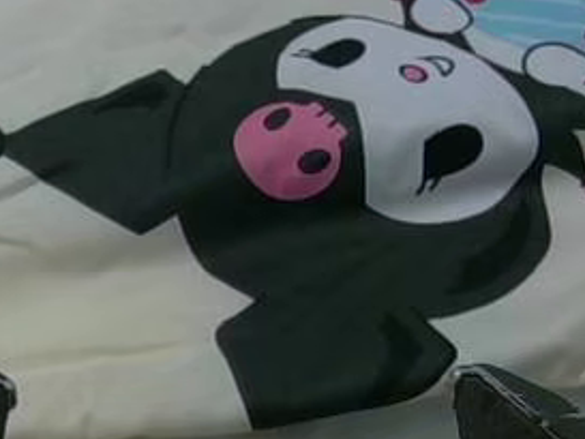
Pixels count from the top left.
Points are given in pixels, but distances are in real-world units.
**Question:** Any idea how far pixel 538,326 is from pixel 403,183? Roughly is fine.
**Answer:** 7 cm

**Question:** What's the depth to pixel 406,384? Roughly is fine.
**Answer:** 27 cm

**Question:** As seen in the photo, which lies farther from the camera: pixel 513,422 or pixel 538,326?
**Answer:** pixel 538,326

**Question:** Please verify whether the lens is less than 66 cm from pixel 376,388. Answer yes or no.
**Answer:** yes

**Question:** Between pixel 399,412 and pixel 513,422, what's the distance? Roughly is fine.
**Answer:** 18 cm

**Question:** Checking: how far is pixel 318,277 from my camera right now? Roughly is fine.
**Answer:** 29 cm

